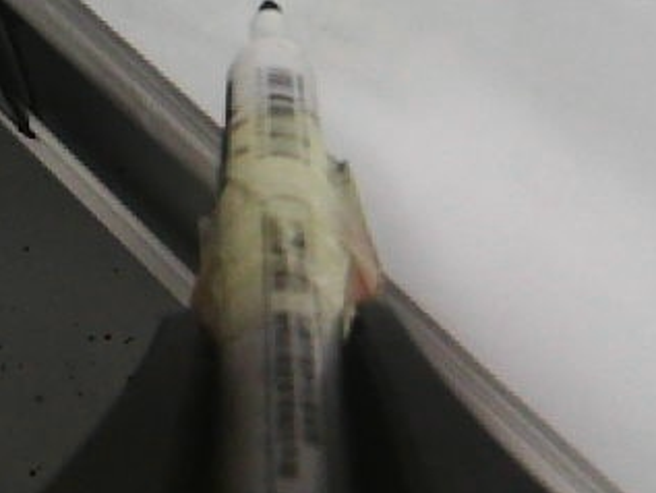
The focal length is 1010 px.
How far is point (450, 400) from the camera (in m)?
0.09
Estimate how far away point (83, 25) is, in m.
0.34
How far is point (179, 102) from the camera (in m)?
0.32
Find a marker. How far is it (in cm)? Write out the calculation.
Location: (288, 264)
Opposite edges: (198, 310), (348, 322)
Size in the image = √((348 - 198)² + (322 - 310)²) = 150 px
True size ≈ 1.7 cm
Depth = focal length × true size / size in the image = 1010 × 1.7 / 150 = 11.4 cm
